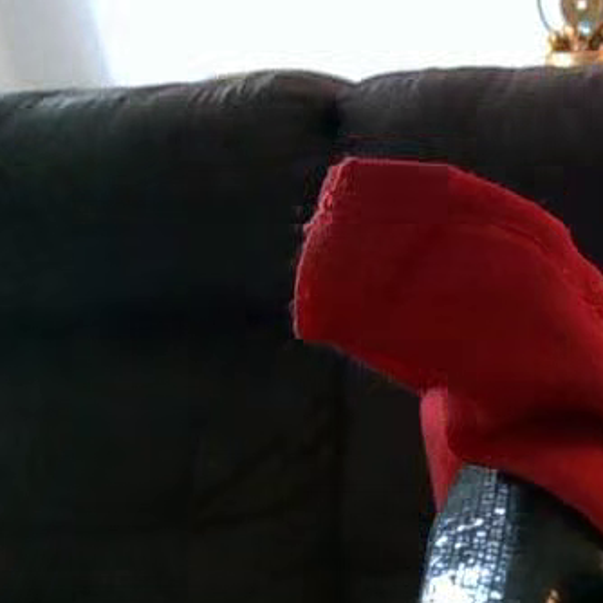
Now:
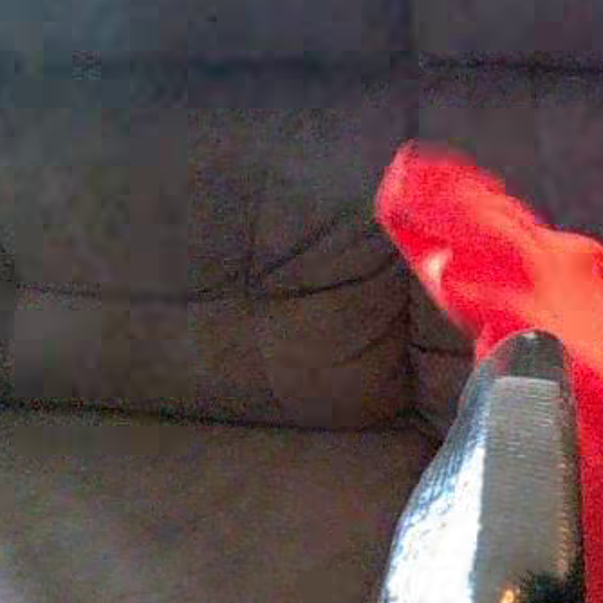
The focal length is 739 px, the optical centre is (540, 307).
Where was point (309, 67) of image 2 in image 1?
[246, 310]
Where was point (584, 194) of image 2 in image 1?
hidden
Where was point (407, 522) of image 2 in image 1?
on the gripper
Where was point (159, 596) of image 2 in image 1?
out of view
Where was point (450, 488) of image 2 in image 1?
on the gripper
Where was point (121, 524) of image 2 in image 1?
out of view
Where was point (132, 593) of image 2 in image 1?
out of view
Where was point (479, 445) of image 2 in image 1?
on the gripper
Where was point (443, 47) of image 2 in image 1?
hidden
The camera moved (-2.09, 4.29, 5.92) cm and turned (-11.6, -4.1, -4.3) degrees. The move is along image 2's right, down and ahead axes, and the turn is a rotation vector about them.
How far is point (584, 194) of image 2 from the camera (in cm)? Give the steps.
In image 1: hidden, so can't triangulate
Depth by eye ≈ 52.2 cm
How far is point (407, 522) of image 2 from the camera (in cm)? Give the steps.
In image 1: it moves with the camera, so can't triangulate
Depth by eye ≈ 6.4 cm
